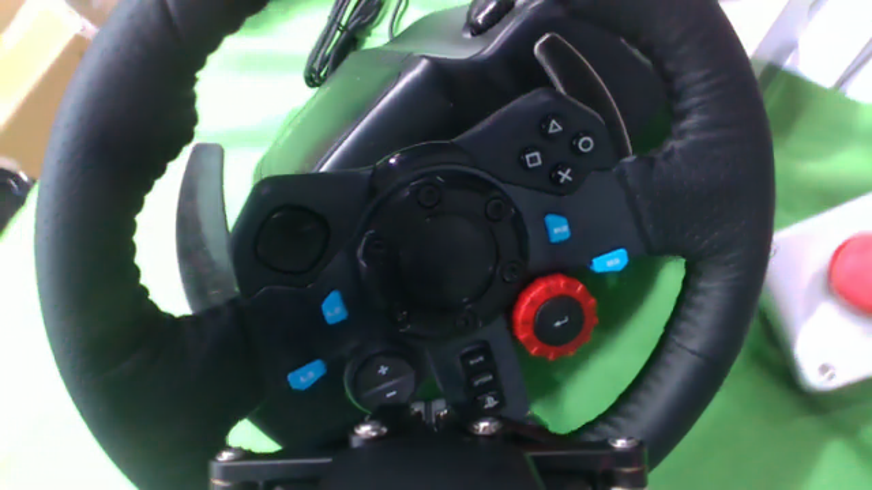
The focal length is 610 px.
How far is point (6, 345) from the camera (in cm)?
55.5
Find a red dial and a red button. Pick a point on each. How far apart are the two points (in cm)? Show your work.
Red dial: pixel (555, 320), depth ~ 23.9 cm
Red button: pixel (852, 257), depth ~ 25.2 cm
Gap in the image plane ~ 12.6 cm
Depth gap = 25.2 - 23.9 = 1.3 cm
Total distance = sqrt(gap in the image plane**2 + depth gap**2) = sqrt(12.6**2 + 1.3**2) = 12.7 cm
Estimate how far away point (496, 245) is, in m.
0.229
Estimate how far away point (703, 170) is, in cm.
22.8
